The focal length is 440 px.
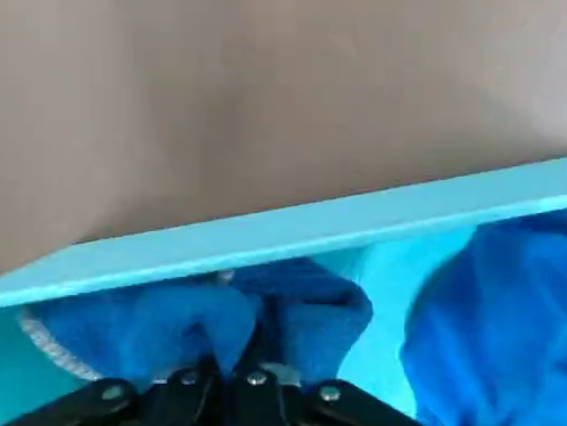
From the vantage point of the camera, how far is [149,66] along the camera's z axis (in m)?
0.216

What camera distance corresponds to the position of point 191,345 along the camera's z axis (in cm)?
13.6

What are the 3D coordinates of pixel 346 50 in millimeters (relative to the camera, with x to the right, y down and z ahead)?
(32, -82, 222)

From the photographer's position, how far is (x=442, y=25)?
0.222m

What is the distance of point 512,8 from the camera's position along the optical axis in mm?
223

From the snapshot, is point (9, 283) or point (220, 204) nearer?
point (9, 283)

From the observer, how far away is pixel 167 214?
0.232 meters

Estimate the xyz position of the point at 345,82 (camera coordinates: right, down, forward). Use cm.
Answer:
(3.1, -6.6, 22.5)

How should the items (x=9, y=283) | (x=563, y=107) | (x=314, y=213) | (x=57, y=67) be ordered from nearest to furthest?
1. (x=9, y=283)
2. (x=314, y=213)
3. (x=57, y=67)
4. (x=563, y=107)

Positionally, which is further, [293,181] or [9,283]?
[293,181]

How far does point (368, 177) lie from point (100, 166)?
0.140 metres

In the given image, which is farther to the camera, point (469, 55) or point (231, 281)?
point (469, 55)

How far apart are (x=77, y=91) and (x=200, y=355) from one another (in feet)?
0.518

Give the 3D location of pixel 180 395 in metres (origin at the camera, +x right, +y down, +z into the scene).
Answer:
(-0.024, 0.042, 0.102)

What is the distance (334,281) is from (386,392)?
0.112 m

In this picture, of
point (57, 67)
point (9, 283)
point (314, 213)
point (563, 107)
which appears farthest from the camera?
point (563, 107)

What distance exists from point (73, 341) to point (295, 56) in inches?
6.42

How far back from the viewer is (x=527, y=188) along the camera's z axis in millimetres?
155

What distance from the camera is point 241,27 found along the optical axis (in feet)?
0.709

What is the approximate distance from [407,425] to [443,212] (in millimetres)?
66

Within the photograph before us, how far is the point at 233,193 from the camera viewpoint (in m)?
0.232

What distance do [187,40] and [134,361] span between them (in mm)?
153

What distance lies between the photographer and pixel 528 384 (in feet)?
0.633
